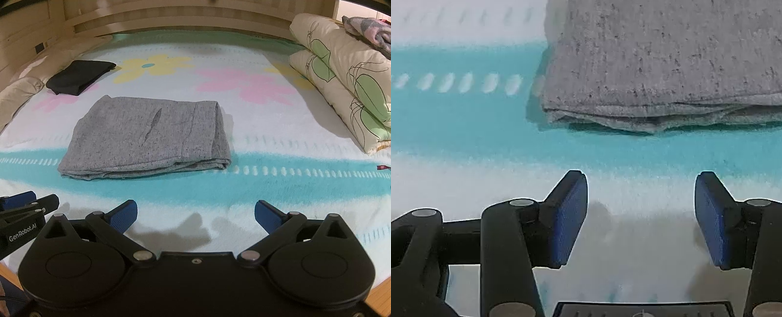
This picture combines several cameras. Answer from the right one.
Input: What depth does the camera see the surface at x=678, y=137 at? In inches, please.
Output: approx. 10.2 in
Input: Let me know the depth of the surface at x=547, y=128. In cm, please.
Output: approx. 27.4 cm
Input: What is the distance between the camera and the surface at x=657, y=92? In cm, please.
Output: approx. 25.2 cm
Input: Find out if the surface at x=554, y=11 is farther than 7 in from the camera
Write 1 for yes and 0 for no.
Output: 1
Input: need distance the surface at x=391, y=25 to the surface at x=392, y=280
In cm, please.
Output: approx. 33.5 cm
